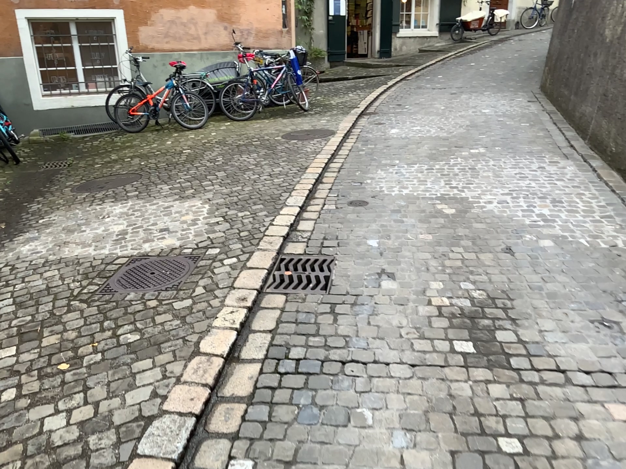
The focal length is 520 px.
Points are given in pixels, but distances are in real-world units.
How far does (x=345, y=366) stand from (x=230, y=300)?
80 centimetres

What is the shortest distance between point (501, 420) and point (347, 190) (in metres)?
2.85

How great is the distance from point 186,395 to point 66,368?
659 mm

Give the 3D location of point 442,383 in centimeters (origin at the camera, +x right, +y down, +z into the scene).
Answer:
(57, 63, 219)

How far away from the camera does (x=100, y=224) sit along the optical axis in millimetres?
4258

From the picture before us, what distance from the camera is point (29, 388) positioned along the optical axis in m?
2.24

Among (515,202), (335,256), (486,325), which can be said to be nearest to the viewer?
(486,325)

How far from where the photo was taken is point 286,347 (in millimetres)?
2463

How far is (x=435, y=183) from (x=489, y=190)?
477mm

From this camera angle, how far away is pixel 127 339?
2.55 meters

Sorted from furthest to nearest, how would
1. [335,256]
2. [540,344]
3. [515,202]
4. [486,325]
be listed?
[515,202]
[335,256]
[486,325]
[540,344]

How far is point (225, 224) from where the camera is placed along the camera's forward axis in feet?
12.9

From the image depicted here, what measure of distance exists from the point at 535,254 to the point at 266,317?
5.84ft

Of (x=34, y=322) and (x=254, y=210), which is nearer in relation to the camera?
(x=34, y=322)

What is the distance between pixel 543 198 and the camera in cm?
422

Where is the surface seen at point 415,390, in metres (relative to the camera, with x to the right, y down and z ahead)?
(0.45, 0.65, 2.15)

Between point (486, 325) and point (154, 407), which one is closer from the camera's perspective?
point (154, 407)

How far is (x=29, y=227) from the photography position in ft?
14.4

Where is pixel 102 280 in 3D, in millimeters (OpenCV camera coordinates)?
(-1271, 286, 3217)

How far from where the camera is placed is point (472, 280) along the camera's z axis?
2996 millimetres

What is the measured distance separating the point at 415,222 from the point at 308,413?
7.02 feet

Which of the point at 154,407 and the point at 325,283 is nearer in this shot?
the point at 154,407

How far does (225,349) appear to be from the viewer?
2.41m
